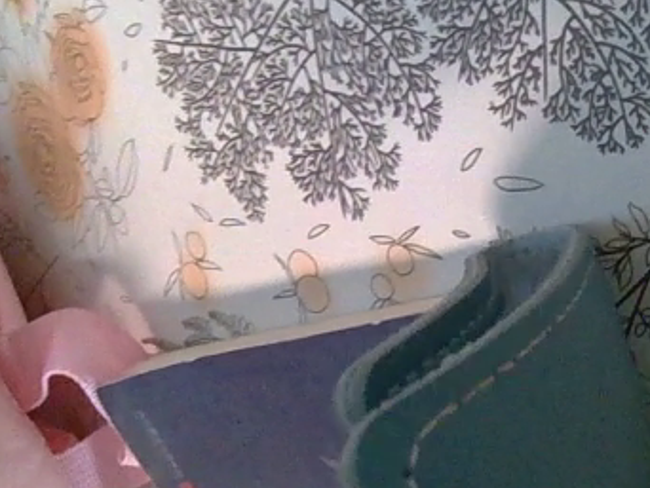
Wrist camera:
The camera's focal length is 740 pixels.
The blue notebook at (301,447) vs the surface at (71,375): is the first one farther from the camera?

No.

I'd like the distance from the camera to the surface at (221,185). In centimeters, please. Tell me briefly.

The range from the camera to the surface at (221,185) is 18.2 centimeters.

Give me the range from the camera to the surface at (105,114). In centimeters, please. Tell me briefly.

The estimated depth of the surface at (105,114) from the camera is 21.1 centimeters.

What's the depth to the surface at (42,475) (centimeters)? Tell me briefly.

The surface at (42,475) lies at roughly 23.7 centimeters from the camera.

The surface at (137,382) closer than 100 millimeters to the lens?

No.

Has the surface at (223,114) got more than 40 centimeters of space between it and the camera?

No.

